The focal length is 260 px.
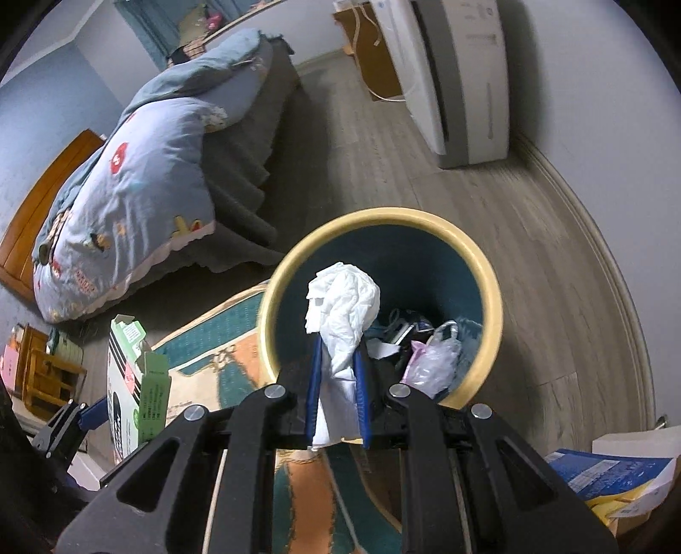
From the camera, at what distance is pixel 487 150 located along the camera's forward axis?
59.1cm

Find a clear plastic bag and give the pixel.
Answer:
(433,357)

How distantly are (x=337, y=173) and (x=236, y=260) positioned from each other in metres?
0.45

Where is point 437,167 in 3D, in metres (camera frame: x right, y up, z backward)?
(0.295, 0.327, -0.680)

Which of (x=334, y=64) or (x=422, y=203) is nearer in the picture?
(x=422, y=203)

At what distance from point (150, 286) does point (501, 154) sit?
4.672 ft

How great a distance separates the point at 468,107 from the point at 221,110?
23.27 inches

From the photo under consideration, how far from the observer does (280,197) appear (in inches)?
34.37

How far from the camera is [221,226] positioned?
0.52 meters

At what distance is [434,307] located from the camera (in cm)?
40.5

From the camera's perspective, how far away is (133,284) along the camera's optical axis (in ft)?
2.18

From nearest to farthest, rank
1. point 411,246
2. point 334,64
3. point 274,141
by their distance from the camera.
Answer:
1. point 411,246
2. point 274,141
3. point 334,64

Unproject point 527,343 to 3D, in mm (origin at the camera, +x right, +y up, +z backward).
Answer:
(359, -121, -386)

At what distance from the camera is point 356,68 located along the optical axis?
1471 millimetres

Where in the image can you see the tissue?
(342, 315)

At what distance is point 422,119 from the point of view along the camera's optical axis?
63.9cm

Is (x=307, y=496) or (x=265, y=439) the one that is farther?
(x=307, y=496)

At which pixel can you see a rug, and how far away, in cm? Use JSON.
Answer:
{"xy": [220, 362], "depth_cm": 32.6}

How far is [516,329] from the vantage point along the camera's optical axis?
409 mm

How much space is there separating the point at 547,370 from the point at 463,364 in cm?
22.2
